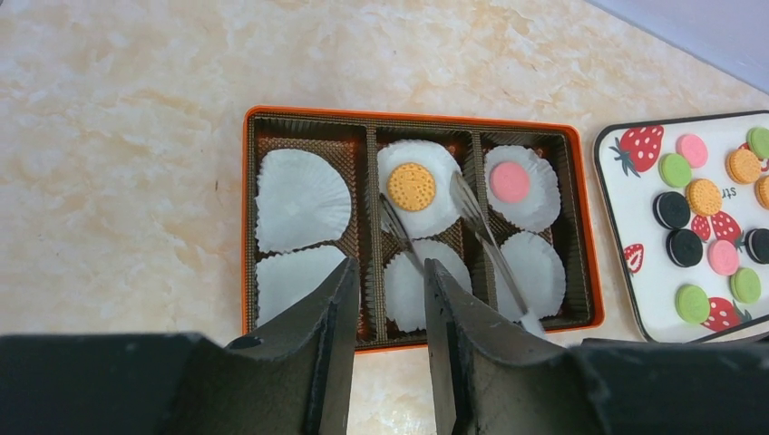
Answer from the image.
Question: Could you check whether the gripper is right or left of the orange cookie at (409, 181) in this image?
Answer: left

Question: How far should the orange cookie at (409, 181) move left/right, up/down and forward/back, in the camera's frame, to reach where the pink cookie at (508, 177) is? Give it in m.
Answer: right by 0.107, then up by 0.008, then forward by 0.035

